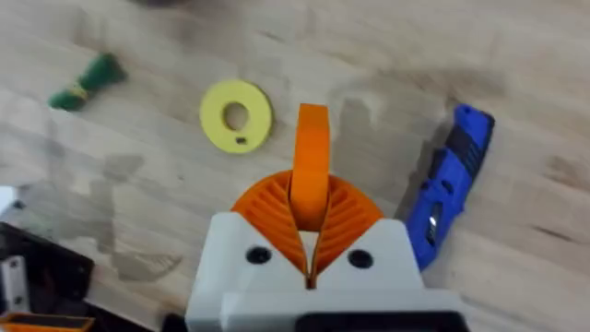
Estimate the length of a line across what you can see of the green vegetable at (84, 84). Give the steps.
Real span ≈ 9.8 cm
Endpoints: (52, 106), (117, 62)
Span in the image = √((117 - 52)² + (106 - 62)²) = 78 px
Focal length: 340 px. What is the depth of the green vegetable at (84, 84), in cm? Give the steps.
Distance from the camera = focal length × real span / span in the image = 340 × 9.8 / 78 = 42.7 cm
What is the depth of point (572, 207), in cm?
39.8
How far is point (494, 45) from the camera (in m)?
0.38
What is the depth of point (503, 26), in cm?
37.5
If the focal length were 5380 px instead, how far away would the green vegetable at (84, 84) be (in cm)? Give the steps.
Distance from the camera = focal length × real span / span in the image = 5380 × 9.8 / 78 = 675.9 cm
